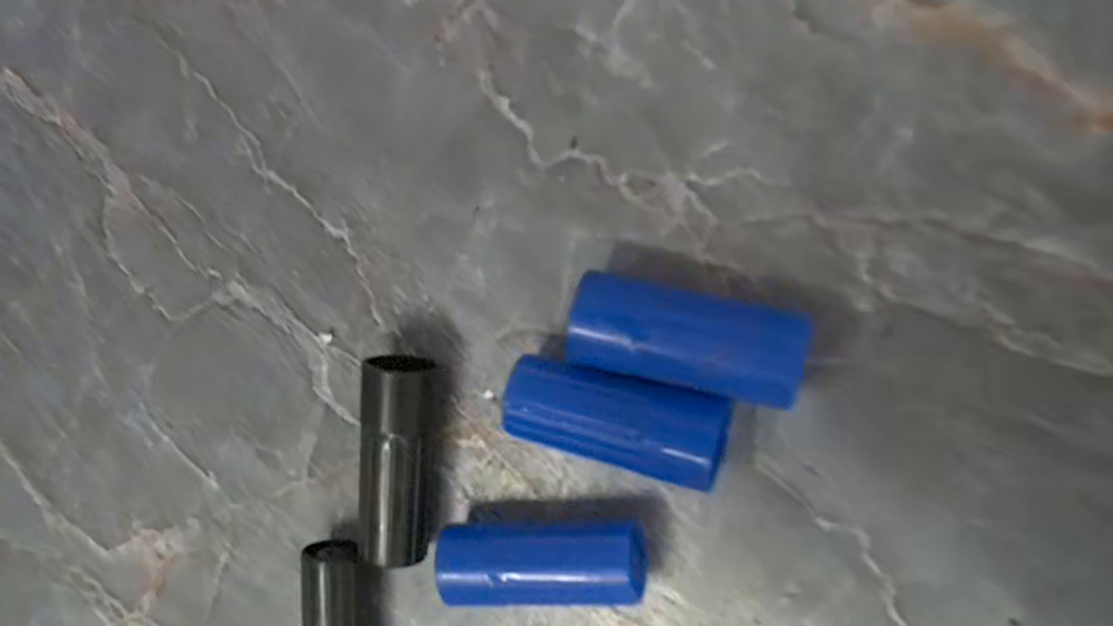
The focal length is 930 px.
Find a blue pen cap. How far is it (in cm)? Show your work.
Location: (732, 348)
Opposite edges: (571, 314), (807, 364)
Size in pixels = √((807 − 571)² + (364 − 314)²) = 241 px
Real size ≈ 3.4 cm
Distance from the camera = focal length × real size / size in pixels = 930 × 3.4 / 241 = 13.1 cm
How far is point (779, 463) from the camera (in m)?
0.14
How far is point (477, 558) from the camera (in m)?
0.16
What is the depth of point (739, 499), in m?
0.15
